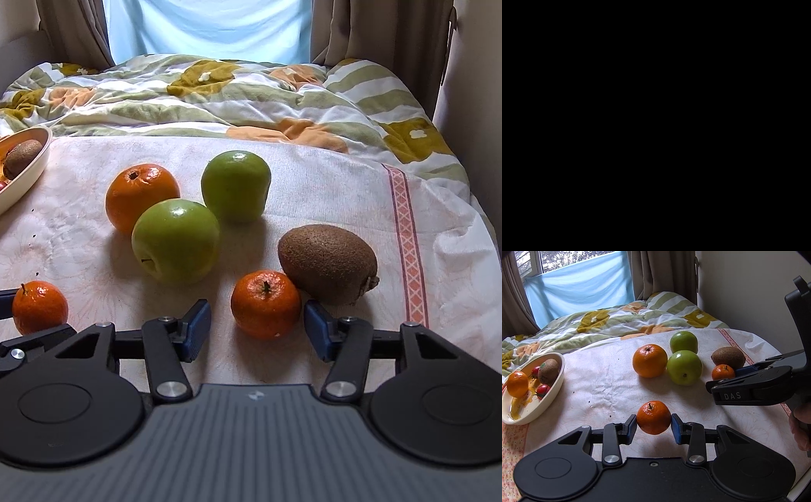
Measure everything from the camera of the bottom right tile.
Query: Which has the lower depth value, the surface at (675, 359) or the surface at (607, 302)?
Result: the surface at (675, 359)
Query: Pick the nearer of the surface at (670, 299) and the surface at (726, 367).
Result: the surface at (726, 367)
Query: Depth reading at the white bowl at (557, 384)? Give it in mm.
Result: 210 mm
